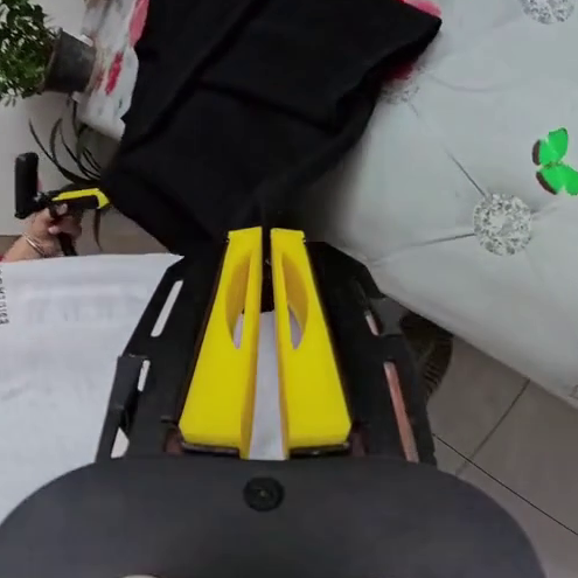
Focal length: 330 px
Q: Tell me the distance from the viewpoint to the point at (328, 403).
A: 69 mm
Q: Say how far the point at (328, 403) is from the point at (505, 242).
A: 147 mm
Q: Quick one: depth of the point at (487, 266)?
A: 166 mm
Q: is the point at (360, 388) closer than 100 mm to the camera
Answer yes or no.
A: yes
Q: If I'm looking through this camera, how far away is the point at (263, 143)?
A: 258 mm
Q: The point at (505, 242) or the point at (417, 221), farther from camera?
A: the point at (417, 221)
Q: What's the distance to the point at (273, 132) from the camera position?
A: 251 mm
